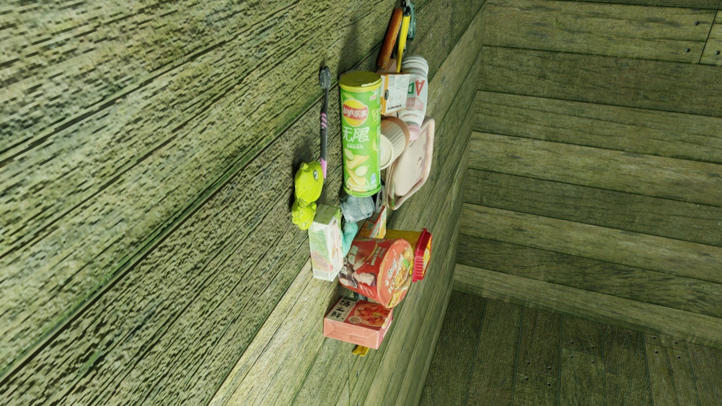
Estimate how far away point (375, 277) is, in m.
0.974
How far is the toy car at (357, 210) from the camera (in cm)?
98.7
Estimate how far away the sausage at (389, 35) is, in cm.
105.2
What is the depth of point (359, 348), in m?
1.197
